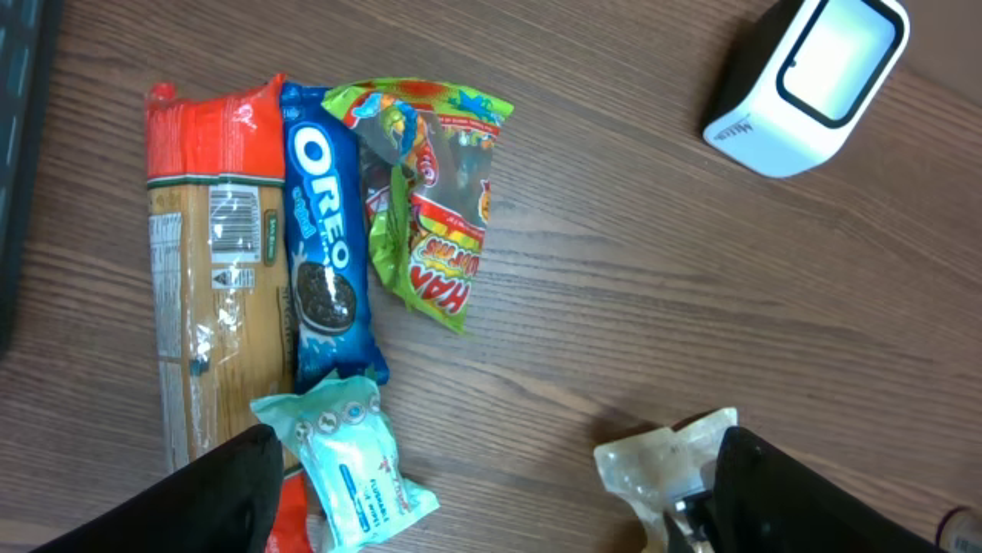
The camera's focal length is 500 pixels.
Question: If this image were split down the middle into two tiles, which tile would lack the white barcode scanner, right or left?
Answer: left

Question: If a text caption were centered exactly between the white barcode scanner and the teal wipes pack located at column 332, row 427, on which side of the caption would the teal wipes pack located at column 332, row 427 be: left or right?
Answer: left

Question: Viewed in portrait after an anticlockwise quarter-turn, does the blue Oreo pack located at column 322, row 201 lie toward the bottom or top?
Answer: bottom

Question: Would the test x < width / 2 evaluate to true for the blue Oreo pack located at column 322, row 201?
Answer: yes

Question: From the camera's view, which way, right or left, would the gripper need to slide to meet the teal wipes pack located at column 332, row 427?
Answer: left

